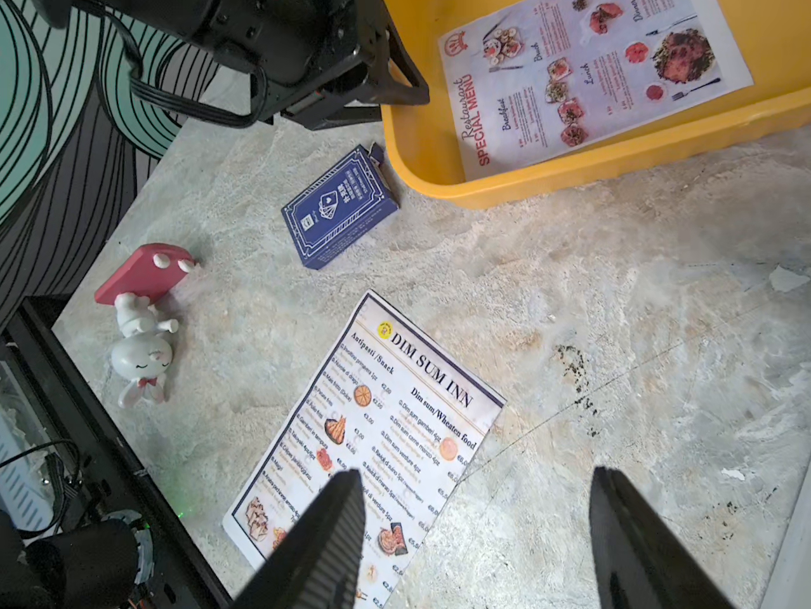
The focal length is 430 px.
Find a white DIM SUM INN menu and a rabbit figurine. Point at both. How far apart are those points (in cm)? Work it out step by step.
White DIM SUM INN menu: at (374, 435), depth ≈ 31.7 cm
Rabbit figurine: at (141, 355), depth ≈ 37.0 cm
Difference across the image ≈ 21.9 cm
Depth difference = 37.0 - 31.7 = 5.3 cm
Distance = √(difference across the image² + depth difference²) = √(21.9² + 5.3²) = 22.5 cm
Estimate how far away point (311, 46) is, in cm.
23.5
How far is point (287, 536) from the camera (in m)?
0.076
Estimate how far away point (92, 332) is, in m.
0.438
